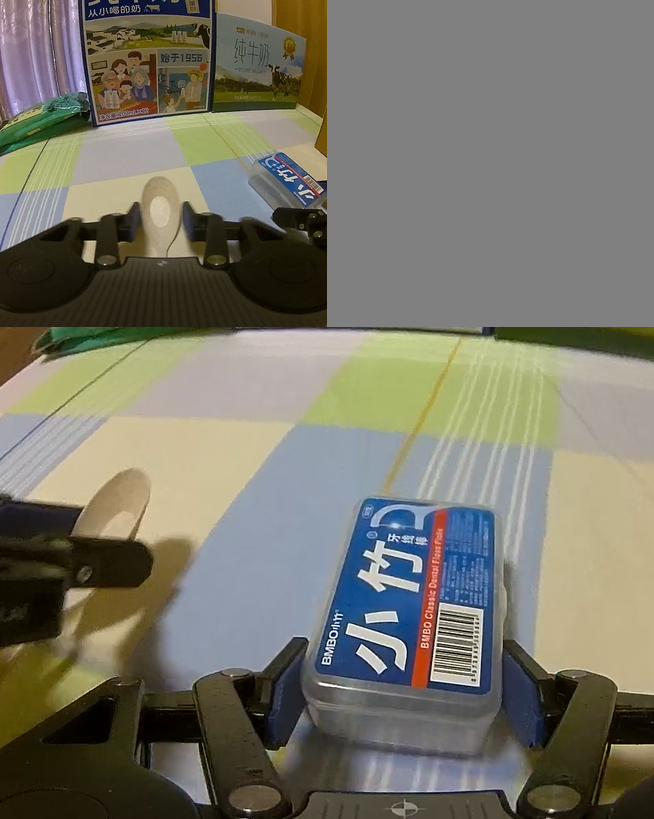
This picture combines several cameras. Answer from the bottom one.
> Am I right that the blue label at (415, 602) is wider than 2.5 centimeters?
yes
